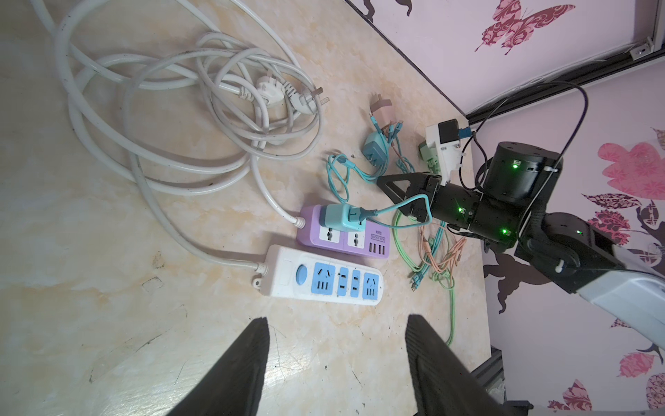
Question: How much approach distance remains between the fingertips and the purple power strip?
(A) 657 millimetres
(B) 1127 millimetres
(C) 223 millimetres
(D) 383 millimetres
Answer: C

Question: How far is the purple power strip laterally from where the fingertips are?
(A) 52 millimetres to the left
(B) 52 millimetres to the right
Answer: B

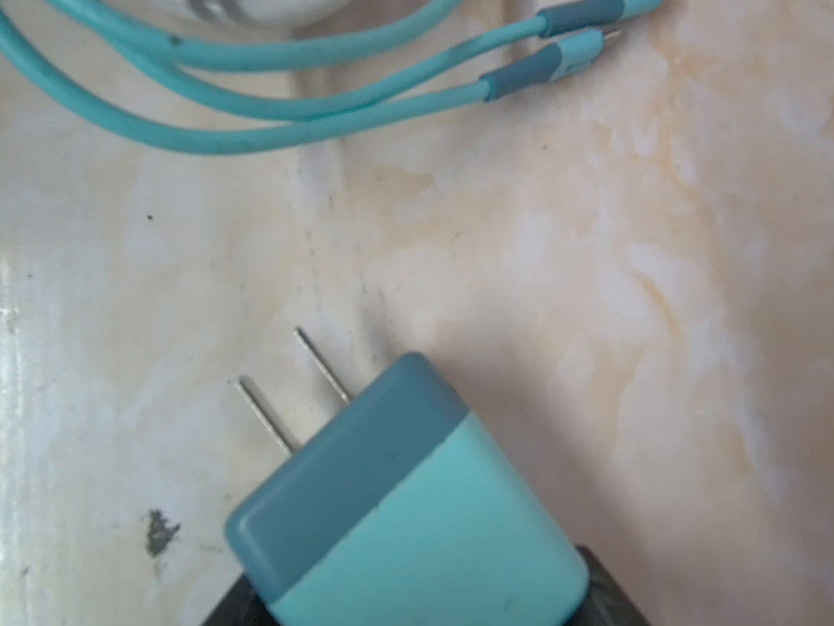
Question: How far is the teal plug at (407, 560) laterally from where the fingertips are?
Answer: 1 millimetre to the left.

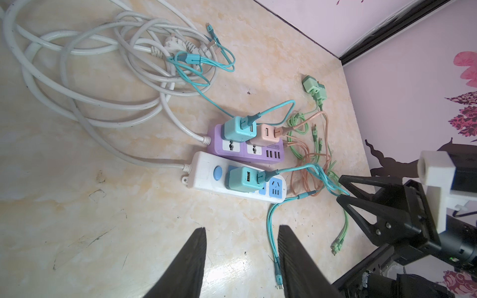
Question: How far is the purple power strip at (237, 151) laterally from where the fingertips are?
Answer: 3 millimetres to the left.

